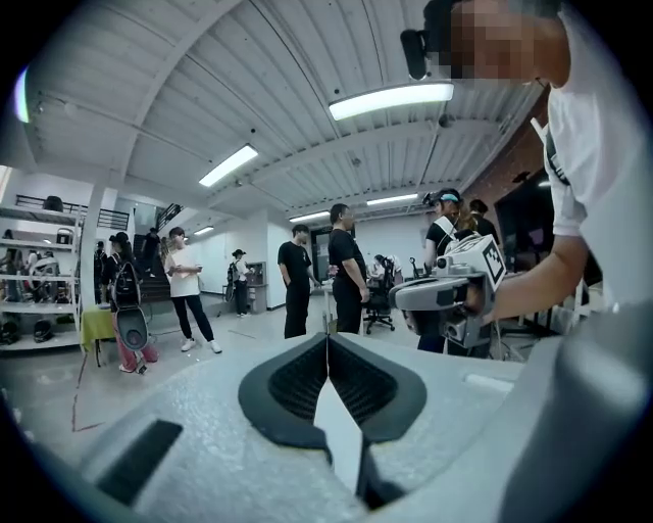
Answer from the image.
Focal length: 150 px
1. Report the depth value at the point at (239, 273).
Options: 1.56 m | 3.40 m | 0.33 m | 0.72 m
3.40 m
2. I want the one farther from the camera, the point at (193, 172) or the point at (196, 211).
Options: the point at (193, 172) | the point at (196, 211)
the point at (196, 211)
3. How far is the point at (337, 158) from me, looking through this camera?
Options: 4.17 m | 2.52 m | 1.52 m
2.52 m
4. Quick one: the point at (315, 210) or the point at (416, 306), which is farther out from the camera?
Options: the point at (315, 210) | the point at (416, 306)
the point at (315, 210)
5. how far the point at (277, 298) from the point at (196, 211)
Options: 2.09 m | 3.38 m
3.38 m
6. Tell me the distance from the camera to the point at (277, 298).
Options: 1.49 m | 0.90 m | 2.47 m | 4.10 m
4.10 m
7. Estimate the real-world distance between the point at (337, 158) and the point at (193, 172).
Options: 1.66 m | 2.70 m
2.70 m
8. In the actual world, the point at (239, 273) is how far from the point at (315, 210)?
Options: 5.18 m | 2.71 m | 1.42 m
2.71 m
